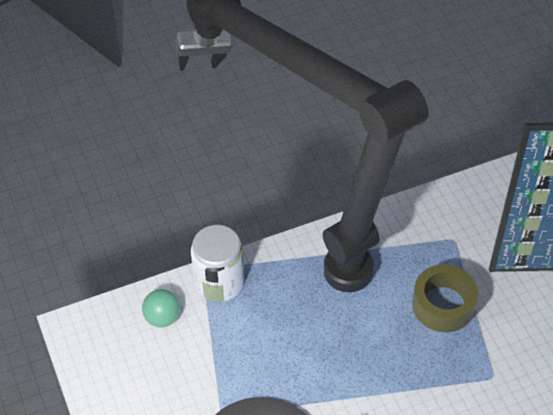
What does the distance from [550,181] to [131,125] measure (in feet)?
5.590

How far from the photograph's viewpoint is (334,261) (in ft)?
7.014

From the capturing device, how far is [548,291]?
7.051 ft

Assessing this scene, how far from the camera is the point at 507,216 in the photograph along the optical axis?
191.3 cm

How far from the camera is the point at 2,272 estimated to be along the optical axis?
9.968 feet

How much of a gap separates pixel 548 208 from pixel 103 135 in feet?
5.520

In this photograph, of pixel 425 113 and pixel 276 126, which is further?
pixel 276 126

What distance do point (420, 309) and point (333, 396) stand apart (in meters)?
0.215

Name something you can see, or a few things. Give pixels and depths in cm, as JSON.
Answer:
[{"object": "ball", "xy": [161, 308], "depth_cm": 206.0}]

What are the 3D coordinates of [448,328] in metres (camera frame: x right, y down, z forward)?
(0.298, 0.208, 2.086)

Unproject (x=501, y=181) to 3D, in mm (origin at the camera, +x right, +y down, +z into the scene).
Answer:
(428, -50, 2297)

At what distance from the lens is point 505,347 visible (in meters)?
2.083

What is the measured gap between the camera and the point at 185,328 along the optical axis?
2107 mm

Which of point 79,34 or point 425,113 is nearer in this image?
point 425,113

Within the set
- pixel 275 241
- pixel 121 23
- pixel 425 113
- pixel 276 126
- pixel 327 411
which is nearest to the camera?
pixel 425 113

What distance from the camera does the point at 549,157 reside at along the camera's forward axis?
1.794 meters

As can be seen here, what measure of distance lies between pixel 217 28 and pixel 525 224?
2.124 ft

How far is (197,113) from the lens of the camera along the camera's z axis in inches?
131.86
